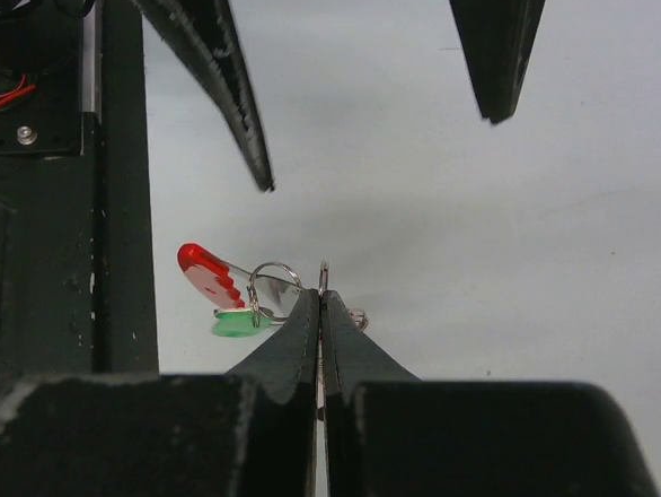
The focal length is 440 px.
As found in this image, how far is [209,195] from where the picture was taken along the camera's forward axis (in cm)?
36.0

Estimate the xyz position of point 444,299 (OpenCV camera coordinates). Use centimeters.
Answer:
(9.4, 4.2, 36.4)

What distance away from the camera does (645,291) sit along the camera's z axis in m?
0.405

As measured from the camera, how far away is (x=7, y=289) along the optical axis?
300mm

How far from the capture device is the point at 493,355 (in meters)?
0.355

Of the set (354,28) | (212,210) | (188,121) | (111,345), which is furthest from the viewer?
(354,28)

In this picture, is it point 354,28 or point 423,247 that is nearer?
point 423,247

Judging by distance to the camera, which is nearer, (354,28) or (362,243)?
(362,243)

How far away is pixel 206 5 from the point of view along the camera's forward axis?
0.314 feet

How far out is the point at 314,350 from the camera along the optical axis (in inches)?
3.62

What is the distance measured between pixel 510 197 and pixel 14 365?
42.3 cm

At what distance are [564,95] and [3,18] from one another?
0.520 metres

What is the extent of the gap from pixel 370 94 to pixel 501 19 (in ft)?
1.065

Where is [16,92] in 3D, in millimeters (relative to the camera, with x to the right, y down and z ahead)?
(-258, -128, 348)

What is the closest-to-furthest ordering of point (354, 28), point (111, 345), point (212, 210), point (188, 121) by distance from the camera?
point (111, 345) → point (212, 210) → point (188, 121) → point (354, 28)

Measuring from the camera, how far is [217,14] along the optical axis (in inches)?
3.84

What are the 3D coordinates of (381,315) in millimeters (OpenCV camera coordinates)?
(40, 53, 350)

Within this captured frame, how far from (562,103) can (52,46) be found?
49.5 cm

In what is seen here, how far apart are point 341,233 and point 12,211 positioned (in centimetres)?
25.2

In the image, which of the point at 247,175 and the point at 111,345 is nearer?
the point at 111,345

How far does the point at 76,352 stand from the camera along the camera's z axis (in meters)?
0.296

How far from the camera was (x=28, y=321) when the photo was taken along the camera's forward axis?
0.296 metres

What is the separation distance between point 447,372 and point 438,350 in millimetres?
18
